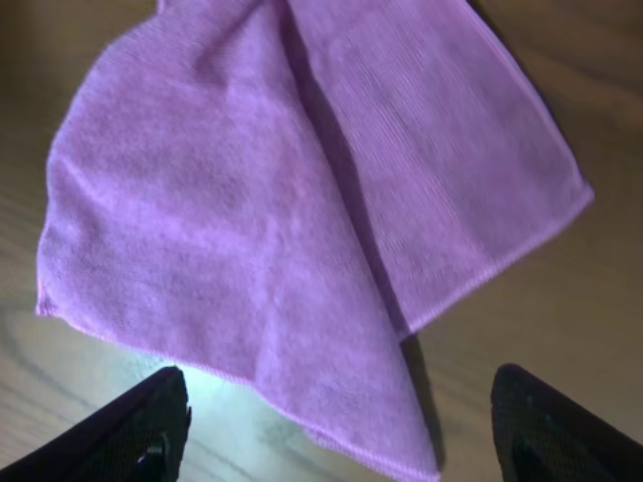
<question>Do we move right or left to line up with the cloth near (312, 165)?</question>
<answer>Left.</answer>
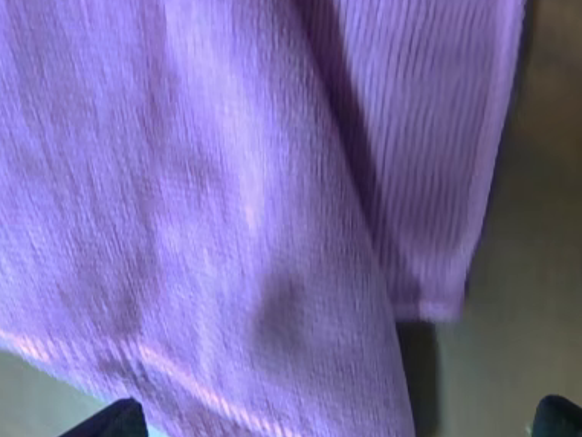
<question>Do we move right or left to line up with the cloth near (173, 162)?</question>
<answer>Left.</answer>
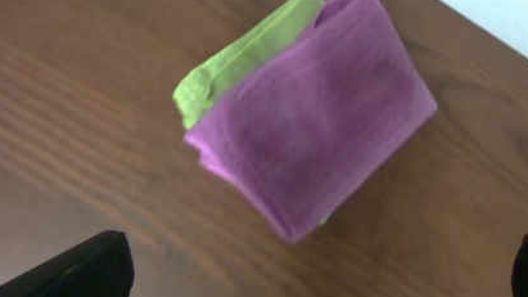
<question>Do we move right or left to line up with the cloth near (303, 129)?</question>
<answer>Left.</answer>
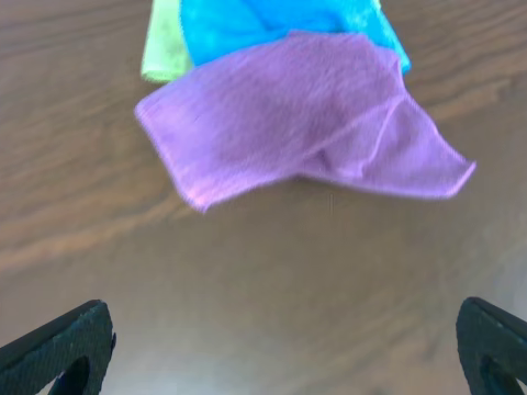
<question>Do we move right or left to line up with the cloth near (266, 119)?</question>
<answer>Left.</answer>
